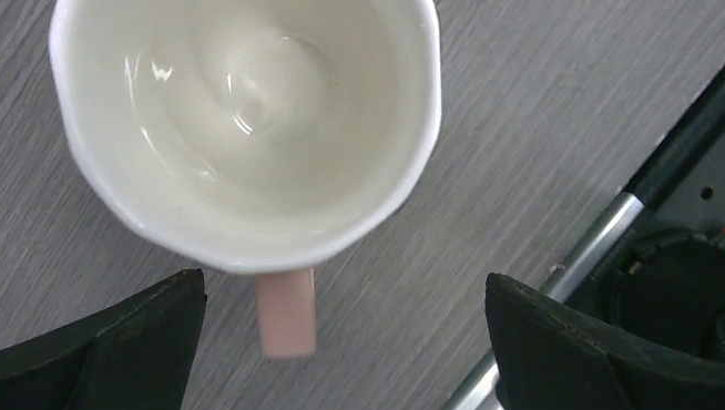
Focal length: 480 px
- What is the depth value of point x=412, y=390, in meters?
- roughly 0.259 meters
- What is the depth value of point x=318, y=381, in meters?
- roughly 0.252 meters
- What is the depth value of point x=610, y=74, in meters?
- roughly 0.232 meters
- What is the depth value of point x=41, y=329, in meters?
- roughly 0.231 meters
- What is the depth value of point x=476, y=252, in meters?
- roughly 0.245 meters
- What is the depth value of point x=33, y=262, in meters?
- roughly 0.223 meters
